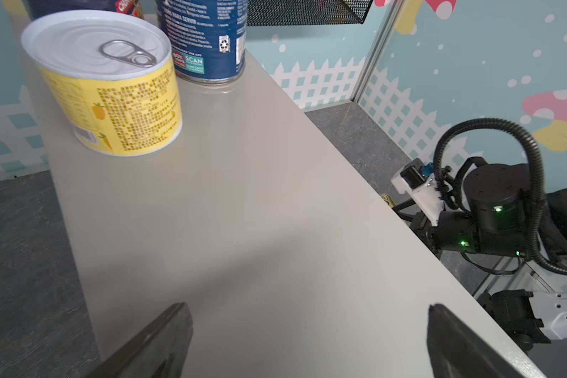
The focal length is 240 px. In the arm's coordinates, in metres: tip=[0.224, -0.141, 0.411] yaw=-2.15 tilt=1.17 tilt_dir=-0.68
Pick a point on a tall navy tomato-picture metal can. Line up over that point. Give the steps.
Tall navy tomato-picture metal can: pixel (201, 4)
Where the gripper would land: (281, 343)
Gap right in the image ≈ -0.092 m
Gap up in the image ≈ 0.209 m
Image right, in the arm's axes = (cos(yaw), sin(yaw)) = (cos(-2.15), sin(-2.15)) = (-0.547, -0.837)
Image up, in the arm's axes = (-sin(yaw), cos(yaw)) = (0.837, -0.547)
Move = gap right × image right + gap up × image up = -0.092 × (-0.547, -0.837) + 0.209 × (0.837, -0.547) = (0.225, -0.037) m
Goal = tip + move = (0.224, -0.141) + (0.225, -0.037) = (0.449, -0.178) m
Distance to move = √(0.225² + (-0.037)²) = 0.228 m
Lined up before the move (within 0.02 m)? 0.228 ≥ 0.02, so no
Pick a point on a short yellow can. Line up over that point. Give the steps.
Short yellow can: pixel (101, 54)
Where the gripper would land: (281, 343)
Gap right in the image ≈ -0.131 m
Gap up in the image ≈ 0.131 m
Image right, in the arm's axes = (cos(yaw), sin(yaw)) = (cos(-2.15), sin(-2.15)) = (-0.547, -0.837)
Image up, in the arm's axes = (-sin(yaw), cos(yaw)) = (0.837, -0.547)
Move = gap right × image right + gap up × image up = -0.131 × (-0.547, -0.837) + 0.131 × (0.837, -0.547) = (0.181, 0.038) m
Goal = tip + move = (0.224, -0.141) + (0.181, 0.038) = (0.405, -0.103) m
Distance to move = √(0.181² + 0.038²) = 0.185 m
Lined up before the move (within 0.02 m)? 0.185 ≥ 0.02, so no
